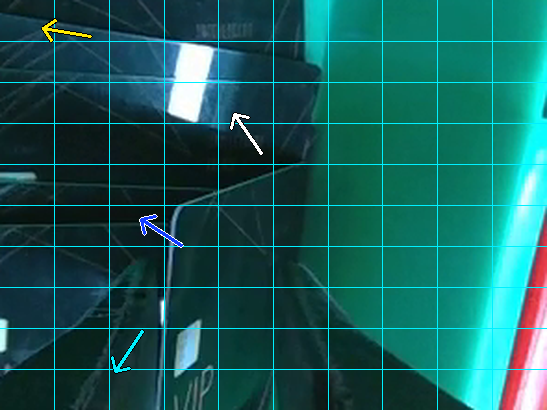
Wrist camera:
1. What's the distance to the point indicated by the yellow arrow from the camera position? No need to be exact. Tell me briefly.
It's about 172 mm away.
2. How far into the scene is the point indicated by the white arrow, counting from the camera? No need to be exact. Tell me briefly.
Roughly 198 mm from the viewpoint.
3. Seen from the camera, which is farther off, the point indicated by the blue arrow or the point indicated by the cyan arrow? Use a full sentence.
The point indicated by the blue arrow is the more distant one.
